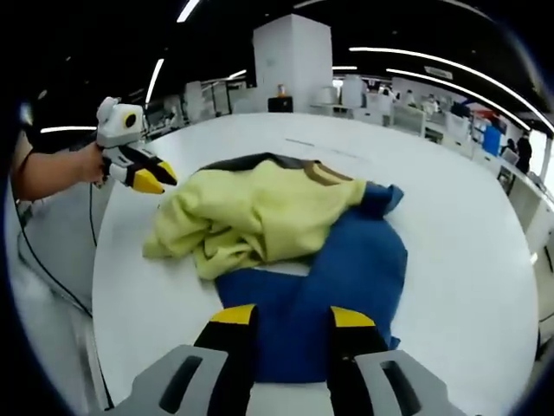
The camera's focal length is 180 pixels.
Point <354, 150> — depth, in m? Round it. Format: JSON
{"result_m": 0.42}

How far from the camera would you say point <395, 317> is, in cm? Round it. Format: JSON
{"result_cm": 12}

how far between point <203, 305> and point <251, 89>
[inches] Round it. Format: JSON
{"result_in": 163}

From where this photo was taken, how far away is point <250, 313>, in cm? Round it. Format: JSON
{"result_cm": 10}

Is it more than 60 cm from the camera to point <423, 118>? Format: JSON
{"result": true}

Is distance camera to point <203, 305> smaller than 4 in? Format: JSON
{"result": false}

